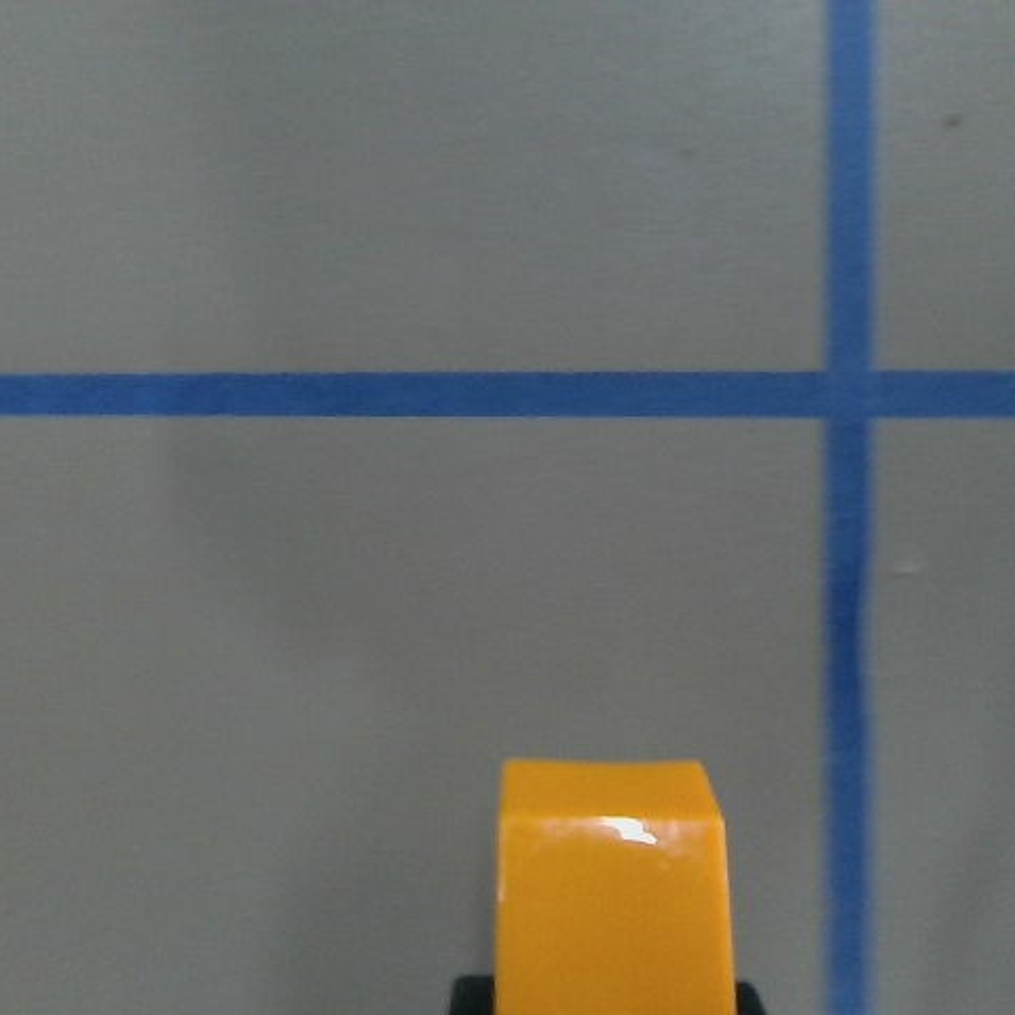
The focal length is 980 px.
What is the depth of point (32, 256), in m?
0.229
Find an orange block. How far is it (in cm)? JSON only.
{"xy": [614, 876], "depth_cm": 13.1}
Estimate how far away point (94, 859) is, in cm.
23.6
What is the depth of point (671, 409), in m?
0.215
